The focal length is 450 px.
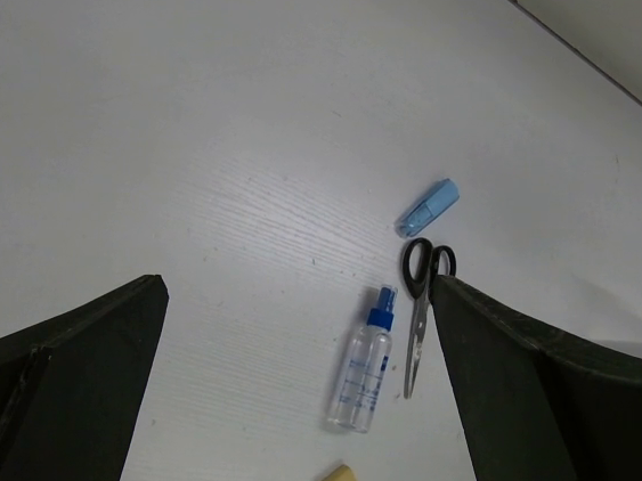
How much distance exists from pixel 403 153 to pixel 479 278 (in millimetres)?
162

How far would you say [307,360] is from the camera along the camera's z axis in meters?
0.390

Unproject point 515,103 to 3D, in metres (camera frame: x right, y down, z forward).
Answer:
(0.243, -0.171, 0.554)

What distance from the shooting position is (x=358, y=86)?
1.474 feet

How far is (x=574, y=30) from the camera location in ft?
2.001

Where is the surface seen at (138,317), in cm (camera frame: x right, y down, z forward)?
(-5.2, 2.2, 12.7)

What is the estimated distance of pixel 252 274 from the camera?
0.377m

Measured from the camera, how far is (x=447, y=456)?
1.463 ft

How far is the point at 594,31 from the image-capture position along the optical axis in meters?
0.604

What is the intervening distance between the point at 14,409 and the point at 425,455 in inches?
16.93

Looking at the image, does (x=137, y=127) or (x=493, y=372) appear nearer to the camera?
(x=493, y=372)

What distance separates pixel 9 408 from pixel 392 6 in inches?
20.27

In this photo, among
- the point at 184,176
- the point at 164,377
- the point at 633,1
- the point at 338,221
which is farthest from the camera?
the point at 633,1

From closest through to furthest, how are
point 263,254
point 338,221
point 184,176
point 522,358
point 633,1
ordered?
point 522,358 < point 184,176 < point 263,254 < point 338,221 < point 633,1

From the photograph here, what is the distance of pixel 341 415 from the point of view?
386mm

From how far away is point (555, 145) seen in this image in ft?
1.904

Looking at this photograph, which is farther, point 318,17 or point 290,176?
point 318,17

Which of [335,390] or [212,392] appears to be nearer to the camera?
[212,392]

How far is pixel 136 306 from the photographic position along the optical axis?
12.5 centimetres

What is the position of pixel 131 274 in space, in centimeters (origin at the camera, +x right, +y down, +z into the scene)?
(-14.3, 2.5, 33.4)

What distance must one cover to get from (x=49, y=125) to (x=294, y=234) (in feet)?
0.681

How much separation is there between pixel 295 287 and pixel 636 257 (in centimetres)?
52.8

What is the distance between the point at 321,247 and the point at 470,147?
0.228 meters
